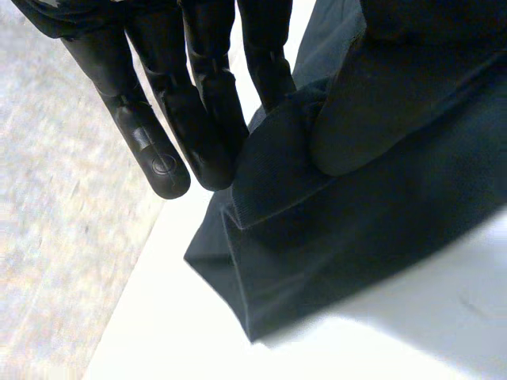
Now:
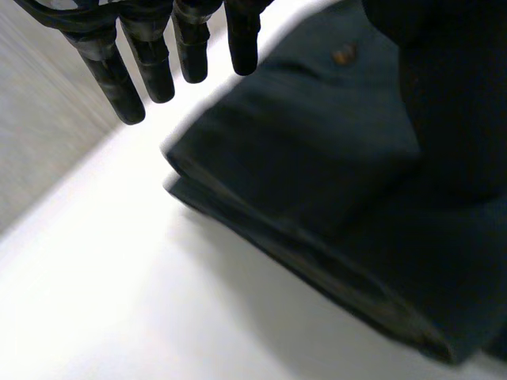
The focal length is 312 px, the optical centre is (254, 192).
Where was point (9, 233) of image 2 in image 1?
[137, 266]
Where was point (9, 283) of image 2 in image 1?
[162, 298]
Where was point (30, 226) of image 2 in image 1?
[154, 251]
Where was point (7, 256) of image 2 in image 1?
[148, 281]
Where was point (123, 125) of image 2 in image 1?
hidden
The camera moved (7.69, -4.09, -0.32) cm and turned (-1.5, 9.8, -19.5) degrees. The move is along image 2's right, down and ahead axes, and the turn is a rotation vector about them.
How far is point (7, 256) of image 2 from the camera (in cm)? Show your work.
Same point in image 1: (148, 281)
Lens distortion: small
Without the rotation = (148, 281) rotated by (1.5, -9.8, 19.5) degrees = (61, 227)
Disparity in x = 61 − 7 = 54 px
Pixels from centre = 61 − 254 = -193 px
Depth = (focal length × move right − pixels from centre × move ahead) ÷ disparity = (312 × 7.69 − (-193) × (-0.32)) ÷ 54 = (2399.28 − 61.76) ÷ 54 = 2337.52 ÷ 54 = 43.3 cm
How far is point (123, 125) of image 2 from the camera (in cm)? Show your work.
Same point in image 1: hidden, so can't triangulate
Estimated depth ≈ 56.8 cm
